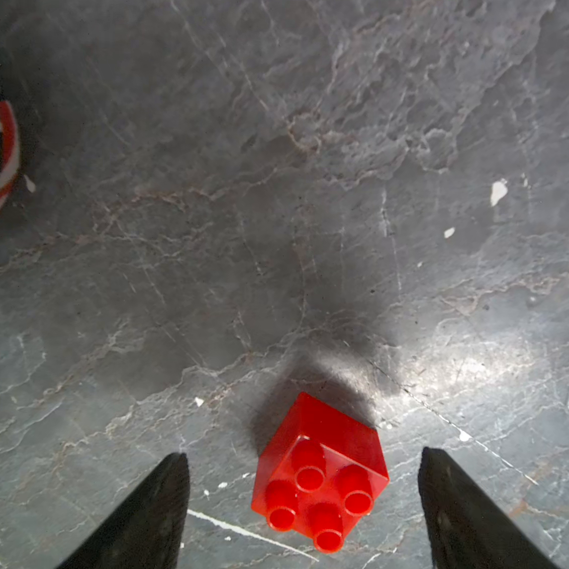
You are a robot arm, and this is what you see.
Lateral shift needed to align the end effector with the red lego brick?
=> 0.004 m to the right
To aim straight at the red lego brick, how far up or down in the gripper's own frame should the gripper travel?
=> 0.001 m up
